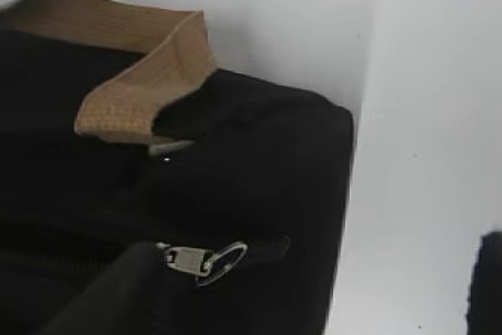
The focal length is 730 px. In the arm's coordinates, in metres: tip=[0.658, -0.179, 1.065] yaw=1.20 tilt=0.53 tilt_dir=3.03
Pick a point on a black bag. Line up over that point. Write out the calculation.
Black bag: at (29, 190)
Going straight down, the gripper lands at: (388, 233)
Offset right in the picture ≈ -0.106 m
Offset up in the picture ≈ 0.022 m
Picture right, in the arm's axes = (cos(yaw), sin(yaw)) = (cos(1.20), sin(1.20)) = (0.362, 0.932)
Picture up, in the arm's axes = (-sin(yaw), cos(yaw)) = (-0.932, 0.362)
Move = offset right × picture right + offset up × picture up = -0.106 × (0.362, 0.932) + 0.022 × (-0.932, 0.362) = (-0.059, -0.091) m
Goal = tip + move = (0.658, -0.179) + (-0.059, -0.091) = (0.599, -0.270) m
Distance to move = √((-0.059)² + (-0.091)²) = 0.108 m
Already lined up (within 0.02 m)? 0.108 ≥ 0.02, so no
